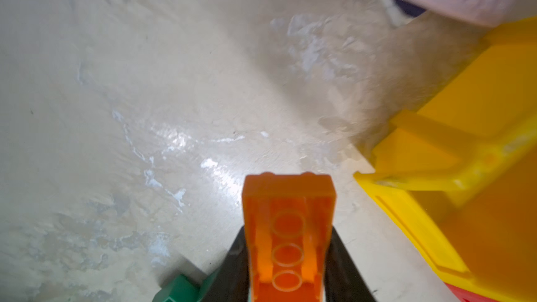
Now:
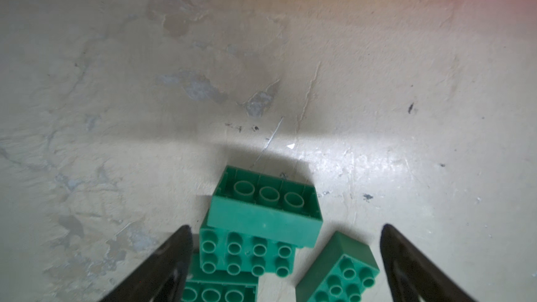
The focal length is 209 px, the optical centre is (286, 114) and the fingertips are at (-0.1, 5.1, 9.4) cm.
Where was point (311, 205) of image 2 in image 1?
out of view
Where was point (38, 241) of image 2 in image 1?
[80, 193]
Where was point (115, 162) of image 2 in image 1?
[197, 194]
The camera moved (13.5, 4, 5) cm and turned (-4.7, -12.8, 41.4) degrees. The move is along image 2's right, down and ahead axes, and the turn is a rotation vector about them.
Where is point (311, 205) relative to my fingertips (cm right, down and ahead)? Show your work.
Same point in image 1: out of view, so can't triangulate
Estimated depth ~ 13.5 cm
Right of the camera ~ 1.6 cm
Down from the camera ~ 5.5 cm
From the fingertips = (right, down, depth) - fingertips = (1.6, 5.5, 13.5) - (-0.1, 5.1, 9.4) = (1.7, 0.4, 4.1) cm
If I closed now, would that point be between the fingertips? no
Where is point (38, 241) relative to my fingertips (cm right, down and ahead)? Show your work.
Same point in image 1: (80, 193)
Lens distortion: small
Corrected for the turn = (80, 193) rotated by (4.7, 12.8, -41.4) degrees = (235, 248)
Disparity in x = 235 - 38 = 197 px
Pixels from centre = 235 - 286 = -51 px
Depth = (focal length * move right - pixels from centre * move ahead) / disparity = (209 * 13.5 - (-51) * 5) / 197 = (2821.5 - (-255)) / 197 = 3076.5 / 197 = 15.6 cm
Right of the camera ~ -18.6 cm
Down from the camera ~ 9.0 cm
From the fingertips = (right, down, depth) - fingertips = (-18.6, 9.0, 15.6) - (-0.1, 5.1, 9.4) = (-18.5, 3.9, 6.2) cm
If I closed now, would that point be between the fingertips? no
